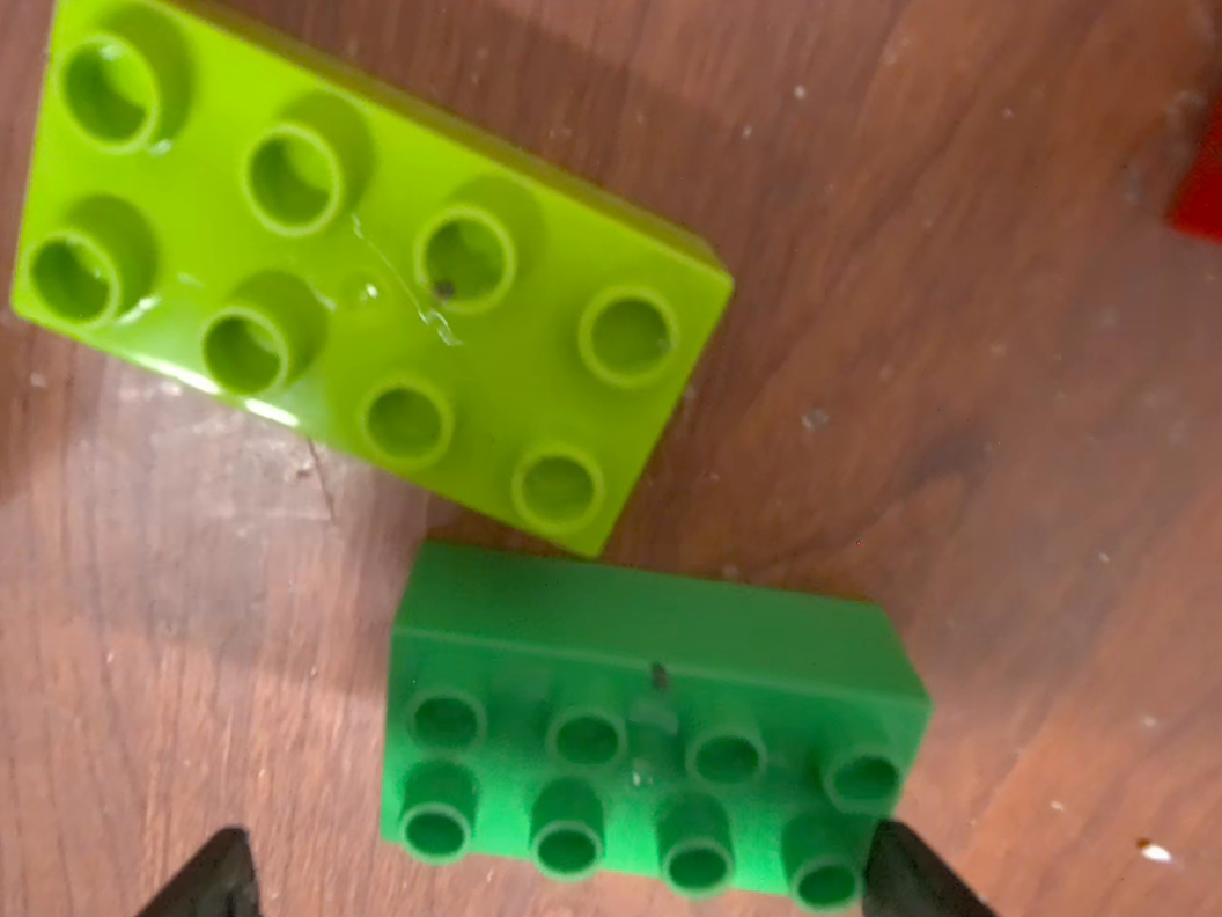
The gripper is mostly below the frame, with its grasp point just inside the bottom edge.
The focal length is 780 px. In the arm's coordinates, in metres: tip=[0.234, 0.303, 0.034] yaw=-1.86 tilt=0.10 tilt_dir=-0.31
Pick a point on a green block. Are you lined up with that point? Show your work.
Green block: at (282, 236)
Going straight down, the gripper lands at: (570, 861)
Offset right in the image ≈ -0.028 m
Offset up in the image ≈ 0.070 m
Image right, in the arm's axes = (cos(yaw), sin(yaw)) = (cos(-1.86), sin(-1.86)) = (-0.285, -0.958)
Image up, in the arm's axes = (-sin(yaw), cos(yaw)) = (0.958, -0.285)
Move = offset right × image right + offset up × image up = -0.028 × (-0.285, -0.958) + 0.070 × (0.958, -0.285) = (0.075, 0.007) m
Goal = tip + move = (0.234, 0.303) + (0.075, 0.007) = (0.309, 0.310) m
Length of the move = √(0.075² + 0.007²) = 0.075 m
Lined up (within 0.02 m)? 0.075 ≥ 0.02, so no
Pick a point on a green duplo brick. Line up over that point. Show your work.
Green duplo brick: at (645, 724)
Going straight down, the gripper lands at: (570, 861)
Offset right in the image ≈ 0.008 m
Offset up in the image ≈ 0.018 m
Image right, in the arm's axes = (cos(yaw), sin(yaw)) = (cos(-1.86), sin(-1.86)) = (-0.285, -0.958)
Image up, in the arm's axes = (-sin(yaw), cos(yaw)) = (0.958, -0.285)
Move = offset right × image right + offset up × image up = 0.008 × (-0.285, -0.958) + 0.018 × (0.958, -0.285) = (0.015, -0.013) m
Goal = tip + move = (0.234, 0.303) + (0.015, -0.013) = (0.249, 0.290) m
Length of the move = √(0.015² + (-0.013)²) = 0.01985 m
Lined up before the move (within 0.02 m)? 0.01985 < 0.02, so yes
